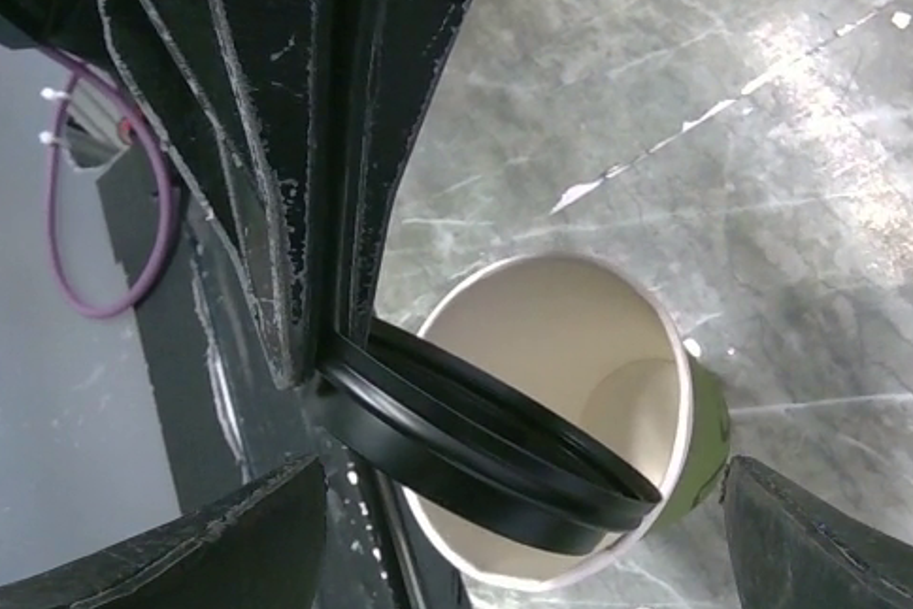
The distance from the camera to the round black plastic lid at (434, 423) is 13.6 centimeters.
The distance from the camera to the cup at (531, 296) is 21.7 centimeters.
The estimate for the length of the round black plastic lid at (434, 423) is 6.8 centimeters.
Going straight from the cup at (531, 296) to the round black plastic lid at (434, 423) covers 8.8 centimeters.
